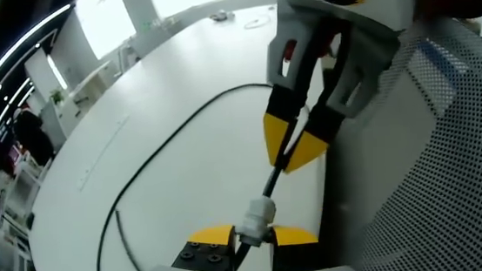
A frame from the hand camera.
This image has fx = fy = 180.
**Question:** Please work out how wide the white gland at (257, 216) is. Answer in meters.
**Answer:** 0.017

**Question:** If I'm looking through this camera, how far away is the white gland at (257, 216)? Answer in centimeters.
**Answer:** 10.7

